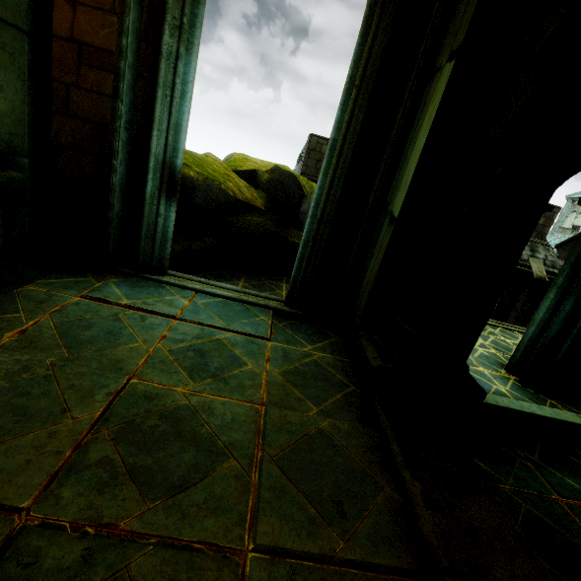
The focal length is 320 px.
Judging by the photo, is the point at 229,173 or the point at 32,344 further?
the point at 229,173

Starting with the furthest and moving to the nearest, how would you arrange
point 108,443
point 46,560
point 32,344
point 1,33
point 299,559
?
point 1,33 > point 32,344 > point 108,443 > point 299,559 > point 46,560

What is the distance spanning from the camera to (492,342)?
7.45m

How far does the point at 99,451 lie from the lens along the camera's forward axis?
1.94 meters

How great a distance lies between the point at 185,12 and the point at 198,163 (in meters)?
4.02

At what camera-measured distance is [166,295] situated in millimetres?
4033

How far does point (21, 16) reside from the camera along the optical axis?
10.2 feet

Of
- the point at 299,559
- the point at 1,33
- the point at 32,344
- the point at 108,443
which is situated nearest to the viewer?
the point at 299,559

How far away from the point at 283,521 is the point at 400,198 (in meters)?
3.04

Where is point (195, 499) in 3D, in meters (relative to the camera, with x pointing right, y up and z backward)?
(-0.54, -1.19, -1.82)

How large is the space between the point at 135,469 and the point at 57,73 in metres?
4.13

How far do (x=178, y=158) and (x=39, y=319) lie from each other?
2.39m

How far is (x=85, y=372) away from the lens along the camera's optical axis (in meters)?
2.46

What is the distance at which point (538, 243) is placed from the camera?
704 inches

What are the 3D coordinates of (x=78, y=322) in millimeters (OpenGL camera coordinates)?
(-2077, -305, -3088)

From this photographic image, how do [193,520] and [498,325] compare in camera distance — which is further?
[498,325]

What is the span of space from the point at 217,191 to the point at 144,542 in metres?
6.43

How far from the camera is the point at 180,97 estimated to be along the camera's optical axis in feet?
12.3

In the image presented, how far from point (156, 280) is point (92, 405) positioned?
2355 mm

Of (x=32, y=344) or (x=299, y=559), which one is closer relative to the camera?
(x=299, y=559)

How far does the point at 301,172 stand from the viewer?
1669 centimetres

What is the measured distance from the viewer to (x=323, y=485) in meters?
2.08

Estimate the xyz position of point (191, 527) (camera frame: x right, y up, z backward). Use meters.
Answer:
(-0.52, -1.25, -1.69)
